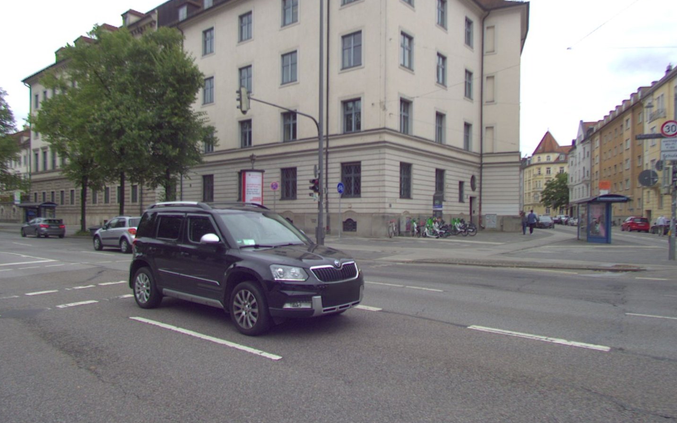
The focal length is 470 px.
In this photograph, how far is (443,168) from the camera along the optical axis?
117 feet

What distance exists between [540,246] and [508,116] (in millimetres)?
18818

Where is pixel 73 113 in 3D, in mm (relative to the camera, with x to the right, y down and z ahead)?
(-16068, -5782, 27579)

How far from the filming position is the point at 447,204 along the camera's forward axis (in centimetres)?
3592

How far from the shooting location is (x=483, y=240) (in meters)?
26.8

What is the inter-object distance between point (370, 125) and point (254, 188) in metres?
8.22

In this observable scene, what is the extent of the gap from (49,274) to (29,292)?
300 centimetres

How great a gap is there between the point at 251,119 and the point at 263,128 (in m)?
1.53

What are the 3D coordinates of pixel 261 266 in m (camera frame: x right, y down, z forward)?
(-1.02, 0.71, 6.18)

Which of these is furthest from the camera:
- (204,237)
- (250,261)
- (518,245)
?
(518,245)

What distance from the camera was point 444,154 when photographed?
3507cm

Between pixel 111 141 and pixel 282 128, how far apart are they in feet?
43.7

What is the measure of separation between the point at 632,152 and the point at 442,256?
66168 mm

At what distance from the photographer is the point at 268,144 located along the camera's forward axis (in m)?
35.1

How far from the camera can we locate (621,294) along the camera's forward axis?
9.46m

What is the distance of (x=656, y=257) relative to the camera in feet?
57.5

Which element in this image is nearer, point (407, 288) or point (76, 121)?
point (407, 288)

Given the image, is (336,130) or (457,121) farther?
(457,121)

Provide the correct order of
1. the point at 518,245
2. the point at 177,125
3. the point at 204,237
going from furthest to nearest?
the point at 177,125 > the point at 518,245 > the point at 204,237

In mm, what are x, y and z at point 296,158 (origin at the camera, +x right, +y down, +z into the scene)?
(-3012, -3674, 33391)

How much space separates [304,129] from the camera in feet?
108

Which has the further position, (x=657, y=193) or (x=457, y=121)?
(x=657, y=193)

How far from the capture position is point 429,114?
33834mm
